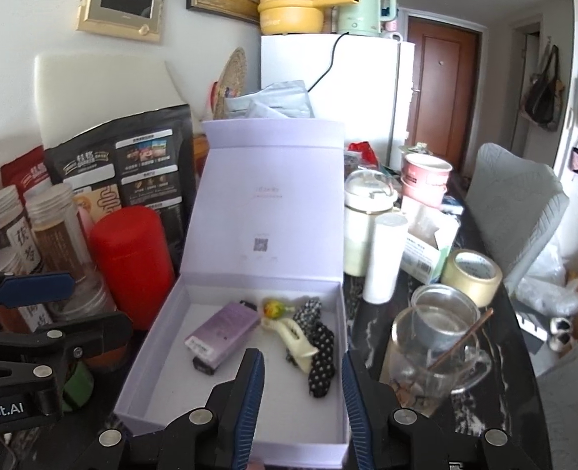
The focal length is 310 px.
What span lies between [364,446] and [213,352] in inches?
10.73

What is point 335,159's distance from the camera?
465 mm

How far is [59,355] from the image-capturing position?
0.086 metres

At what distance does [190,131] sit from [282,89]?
253 mm

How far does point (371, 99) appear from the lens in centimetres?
91.3

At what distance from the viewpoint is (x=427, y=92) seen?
312.9cm

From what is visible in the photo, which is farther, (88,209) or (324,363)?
(88,209)

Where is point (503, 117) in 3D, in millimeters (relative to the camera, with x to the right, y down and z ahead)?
(2038, -1224, 2307)

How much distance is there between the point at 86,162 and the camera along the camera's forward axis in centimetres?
37.2

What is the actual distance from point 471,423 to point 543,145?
2.109m

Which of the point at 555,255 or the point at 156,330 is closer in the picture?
the point at 156,330

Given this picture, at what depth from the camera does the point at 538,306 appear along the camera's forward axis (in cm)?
125.7

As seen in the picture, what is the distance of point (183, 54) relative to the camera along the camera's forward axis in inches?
25.93

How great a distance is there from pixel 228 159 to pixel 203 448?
1.501 ft

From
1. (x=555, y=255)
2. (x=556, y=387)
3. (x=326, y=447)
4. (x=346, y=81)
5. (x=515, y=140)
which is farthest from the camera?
(x=515, y=140)

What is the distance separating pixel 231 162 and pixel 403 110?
701 mm

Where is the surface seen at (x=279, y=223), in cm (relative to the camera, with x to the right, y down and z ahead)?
(-1.4, -1.6, 42.2)

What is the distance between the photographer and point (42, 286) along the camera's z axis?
14.1cm

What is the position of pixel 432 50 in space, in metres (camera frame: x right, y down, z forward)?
(1.616, -2.228, 2.852)

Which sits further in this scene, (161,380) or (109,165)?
(109,165)

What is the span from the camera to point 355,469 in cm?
22.4

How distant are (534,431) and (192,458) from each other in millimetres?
396

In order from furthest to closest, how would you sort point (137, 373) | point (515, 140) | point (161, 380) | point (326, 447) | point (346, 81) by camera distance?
point (515, 140)
point (346, 81)
point (161, 380)
point (137, 373)
point (326, 447)
